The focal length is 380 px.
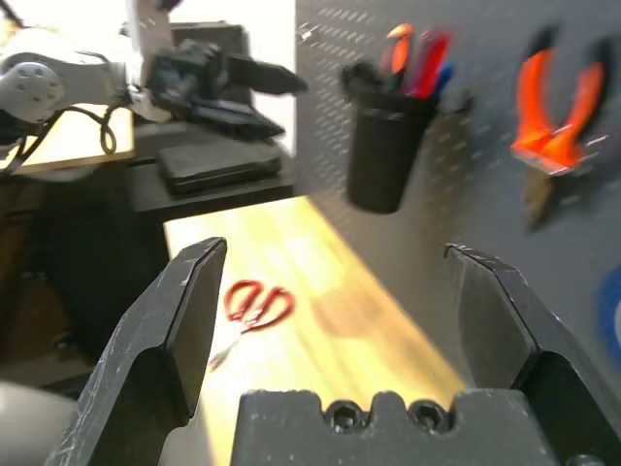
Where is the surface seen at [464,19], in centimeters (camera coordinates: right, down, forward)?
(14.5, -19.2, 34.3)

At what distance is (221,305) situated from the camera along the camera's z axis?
54.8cm

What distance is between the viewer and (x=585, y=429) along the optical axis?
0.222ft

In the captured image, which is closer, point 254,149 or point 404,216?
point 404,216

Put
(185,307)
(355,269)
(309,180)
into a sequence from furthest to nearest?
(309,180) → (355,269) → (185,307)

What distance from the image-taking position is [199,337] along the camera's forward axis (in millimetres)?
95

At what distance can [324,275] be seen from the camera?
610 mm

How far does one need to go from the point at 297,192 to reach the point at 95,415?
82.0 cm

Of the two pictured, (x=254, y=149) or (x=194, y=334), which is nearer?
(x=194, y=334)

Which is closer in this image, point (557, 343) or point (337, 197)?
point (557, 343)

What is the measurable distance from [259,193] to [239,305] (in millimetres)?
585

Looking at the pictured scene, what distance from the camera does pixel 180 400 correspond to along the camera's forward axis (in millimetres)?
86

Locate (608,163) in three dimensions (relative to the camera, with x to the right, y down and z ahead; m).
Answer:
(0.203, -0.046, 0.253)

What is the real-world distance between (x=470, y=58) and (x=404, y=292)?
303 millimetres

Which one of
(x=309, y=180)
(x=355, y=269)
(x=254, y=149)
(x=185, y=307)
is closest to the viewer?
(x=185, y=307)

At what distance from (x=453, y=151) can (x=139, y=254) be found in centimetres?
71.3

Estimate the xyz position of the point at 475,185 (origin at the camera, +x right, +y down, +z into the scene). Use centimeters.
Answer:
(16.7, -4.6, 36.9)

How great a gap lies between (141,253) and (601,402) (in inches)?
35.25

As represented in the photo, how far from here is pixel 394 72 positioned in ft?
1.178

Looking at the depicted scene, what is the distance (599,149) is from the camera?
0.840ft

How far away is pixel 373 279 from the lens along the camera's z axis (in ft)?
1.981

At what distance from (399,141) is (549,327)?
277mm

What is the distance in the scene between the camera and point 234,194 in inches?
41.54
